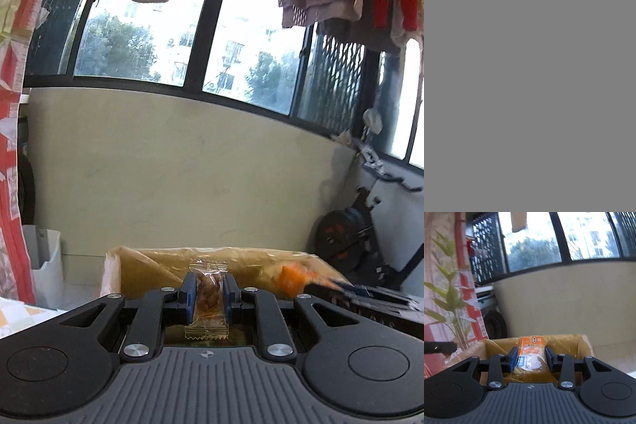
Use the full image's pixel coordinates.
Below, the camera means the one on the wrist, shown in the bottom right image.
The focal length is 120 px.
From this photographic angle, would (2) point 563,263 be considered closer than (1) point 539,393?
No

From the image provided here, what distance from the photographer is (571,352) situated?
262 mm

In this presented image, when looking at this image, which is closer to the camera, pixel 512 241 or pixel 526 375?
pixel 526 375

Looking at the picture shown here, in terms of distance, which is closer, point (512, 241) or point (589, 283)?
point (589, 283)

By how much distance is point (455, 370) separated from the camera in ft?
0.218

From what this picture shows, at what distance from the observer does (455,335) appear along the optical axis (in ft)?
1.981

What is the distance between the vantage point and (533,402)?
0.144 feet

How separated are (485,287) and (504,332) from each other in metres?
0.563

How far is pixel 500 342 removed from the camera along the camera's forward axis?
13.26 inches

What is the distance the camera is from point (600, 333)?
4.133ft

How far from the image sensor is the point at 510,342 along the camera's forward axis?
32.6 centimetres

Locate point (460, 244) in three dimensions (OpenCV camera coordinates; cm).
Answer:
(-47.0, -49.6, 61.5)

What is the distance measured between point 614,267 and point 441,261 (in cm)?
152.5

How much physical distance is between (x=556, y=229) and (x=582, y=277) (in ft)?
2.255

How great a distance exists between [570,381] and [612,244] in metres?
1.669

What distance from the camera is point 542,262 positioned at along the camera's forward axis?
1.361 metres

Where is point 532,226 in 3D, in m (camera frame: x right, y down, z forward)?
(0.033, -1.163, 1.228)
